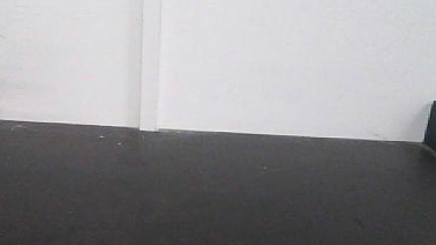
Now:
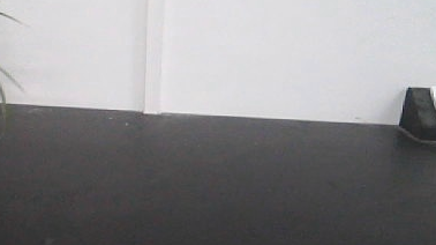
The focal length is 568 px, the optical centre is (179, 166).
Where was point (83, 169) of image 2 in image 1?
[68, 203]
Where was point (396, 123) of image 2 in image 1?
[421, 140]
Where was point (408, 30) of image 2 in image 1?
[435, 37]
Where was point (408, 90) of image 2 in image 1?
[434, 104]
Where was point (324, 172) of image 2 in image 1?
[347, 205]
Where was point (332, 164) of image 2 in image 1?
[355, 194]
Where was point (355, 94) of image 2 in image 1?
[375, 108]
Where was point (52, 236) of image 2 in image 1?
out of view
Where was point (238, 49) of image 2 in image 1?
[244, 58]
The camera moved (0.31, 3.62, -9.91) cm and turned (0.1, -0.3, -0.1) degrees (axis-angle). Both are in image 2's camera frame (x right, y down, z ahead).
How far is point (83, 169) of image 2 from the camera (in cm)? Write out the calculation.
Same point in image 1: (68, 203)
Lens distortion: small
With the camera's turn undone = (68, 203) rotated by (-0.1, 0.3, 0.1) degrees = (71, 204)
Shift in y = 204 - 169 = 35 px
Pixels from centre = 204 - 166 = 38 px
Depth = (focal length * move down - pixels from centre * move ahead) / shift = (568 * 3.62 - 38 * (-9.91)) / 35 = (2056.16 - (-376.58)) / 35 = 2432.74 / 35 = 69.5 cm
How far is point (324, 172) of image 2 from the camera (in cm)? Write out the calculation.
Same point in image 1: (347, 205)
Lens distortion: small
With the camera's turn undone = (347, 205) rotated by (-0.1, 0.3, 0.1) degrees = (350, 206)
Shift in y = 206 - 172 = 34 px
Pixels from centre = 206 - 166 = 40 px
Depth = (focal length * move down - pixels from centre * move ahead) / shift = (568 * 3.62 - 40 * (-9.91)) / 34 = (2056.16 - (-396.4)) / 34 = 2452.56 / 34 = 72.1 cm
